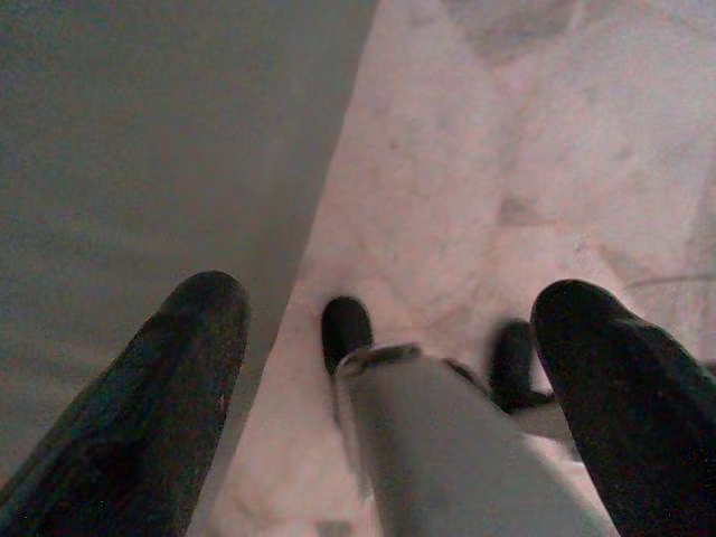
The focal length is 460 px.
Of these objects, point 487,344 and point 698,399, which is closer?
point 698,399

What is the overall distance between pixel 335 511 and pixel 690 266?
2.104 ft

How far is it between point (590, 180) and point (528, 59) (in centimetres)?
19.5

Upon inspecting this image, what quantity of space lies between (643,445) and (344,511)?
0.662 meters

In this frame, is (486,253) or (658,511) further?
(486,253)

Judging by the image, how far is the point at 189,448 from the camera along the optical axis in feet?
0.234

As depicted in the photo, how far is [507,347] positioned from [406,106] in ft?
1.207

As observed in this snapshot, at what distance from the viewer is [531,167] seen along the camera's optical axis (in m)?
0.653

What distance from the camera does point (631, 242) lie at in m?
0.676

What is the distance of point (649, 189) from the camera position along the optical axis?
0.678m

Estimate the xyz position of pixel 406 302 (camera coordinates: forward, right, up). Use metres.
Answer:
(0.639, 0.064, -0.048)

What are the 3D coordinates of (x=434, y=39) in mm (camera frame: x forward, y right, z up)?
(631, 102, 317)

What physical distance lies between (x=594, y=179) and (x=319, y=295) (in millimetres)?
434

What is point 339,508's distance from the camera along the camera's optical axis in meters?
0.643

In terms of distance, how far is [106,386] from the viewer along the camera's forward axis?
0.209ft

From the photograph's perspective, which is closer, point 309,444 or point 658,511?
point 658,511

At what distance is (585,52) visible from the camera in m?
0.659

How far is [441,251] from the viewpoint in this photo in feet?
2.105

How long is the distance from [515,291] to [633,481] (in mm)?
614

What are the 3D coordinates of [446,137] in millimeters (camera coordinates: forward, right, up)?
(637, 120, 183)

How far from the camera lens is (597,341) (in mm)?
79
